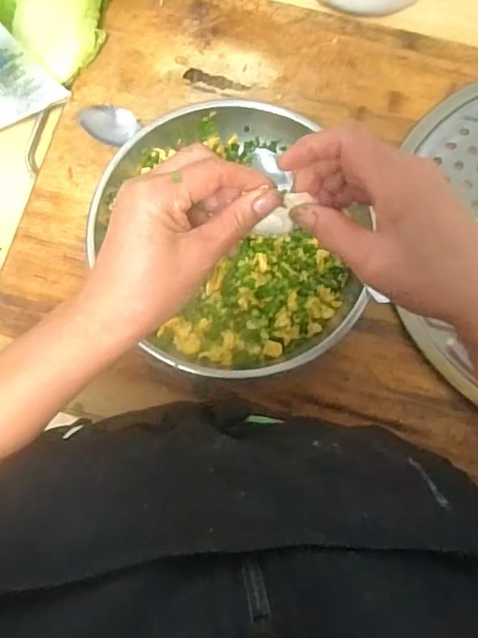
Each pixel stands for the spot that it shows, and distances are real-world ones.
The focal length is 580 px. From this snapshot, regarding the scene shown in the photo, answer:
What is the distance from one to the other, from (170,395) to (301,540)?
275 millimetres

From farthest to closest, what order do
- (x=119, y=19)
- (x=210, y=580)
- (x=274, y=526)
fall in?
(x=119, y=19) > (x=274, y=526) > (x=210, y=580)

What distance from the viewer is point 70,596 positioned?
211 mm

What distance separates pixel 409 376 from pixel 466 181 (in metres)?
0.18

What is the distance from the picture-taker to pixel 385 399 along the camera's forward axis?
1.541 feet

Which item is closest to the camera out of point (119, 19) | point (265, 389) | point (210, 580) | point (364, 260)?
point (210, 580)

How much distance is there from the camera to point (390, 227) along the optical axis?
295 mm

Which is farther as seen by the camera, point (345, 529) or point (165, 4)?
point (165, 4)

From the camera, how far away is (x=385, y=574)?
8.60 inches

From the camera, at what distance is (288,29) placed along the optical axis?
20.79 inches

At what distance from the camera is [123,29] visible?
0.51 metres

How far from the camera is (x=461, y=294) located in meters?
0.30

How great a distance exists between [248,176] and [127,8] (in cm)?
31.1

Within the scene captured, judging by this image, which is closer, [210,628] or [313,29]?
[210,628]

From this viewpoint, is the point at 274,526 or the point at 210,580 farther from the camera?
the point at 274,526

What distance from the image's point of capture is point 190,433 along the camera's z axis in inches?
12.06

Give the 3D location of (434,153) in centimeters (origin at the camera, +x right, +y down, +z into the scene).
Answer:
(16.7, -14.4, 50.9)

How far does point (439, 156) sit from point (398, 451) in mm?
303

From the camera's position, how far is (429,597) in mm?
214

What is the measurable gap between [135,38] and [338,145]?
12.31 inches

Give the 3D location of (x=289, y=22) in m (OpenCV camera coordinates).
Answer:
(0.047, -0.279, 0.529)

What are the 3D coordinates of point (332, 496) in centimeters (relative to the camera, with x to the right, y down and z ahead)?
(3.8, 7.2, 25.7)

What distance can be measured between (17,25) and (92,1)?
0.07 m
